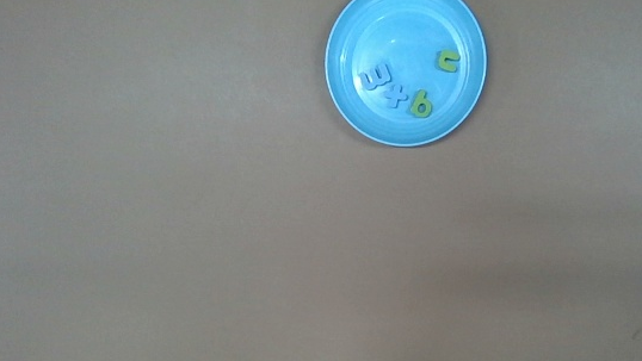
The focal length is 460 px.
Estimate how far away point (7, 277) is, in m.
0.665
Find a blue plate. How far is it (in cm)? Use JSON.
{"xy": [405, 63], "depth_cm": 58.9}
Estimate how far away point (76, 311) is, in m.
0.673
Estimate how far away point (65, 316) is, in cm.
67.5
